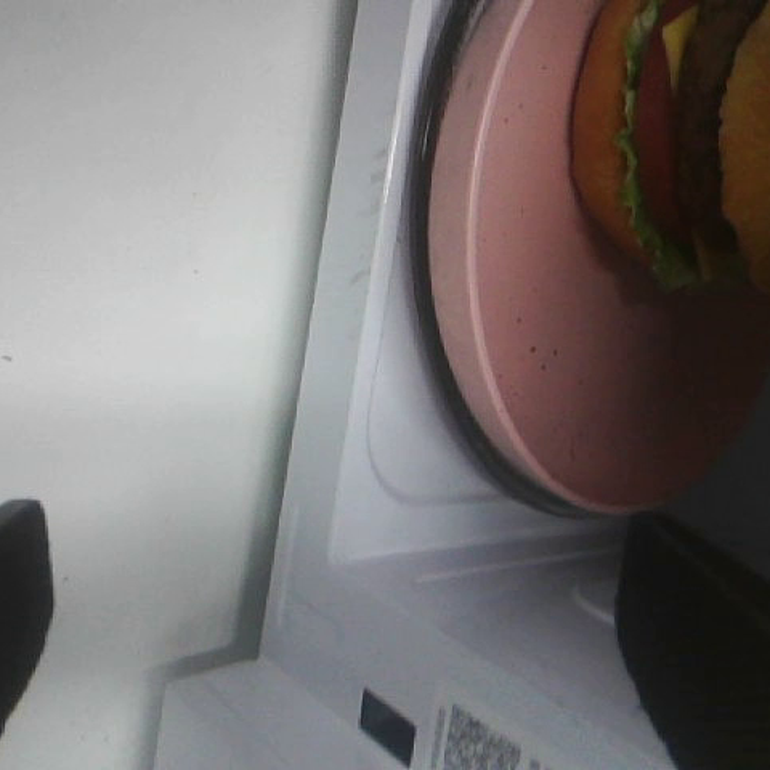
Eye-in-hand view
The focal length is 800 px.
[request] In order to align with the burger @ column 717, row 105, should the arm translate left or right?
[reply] Right
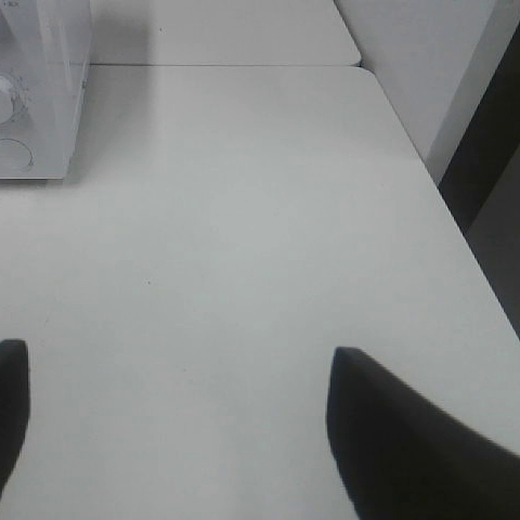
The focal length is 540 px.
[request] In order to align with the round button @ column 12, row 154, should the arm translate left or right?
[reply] Left
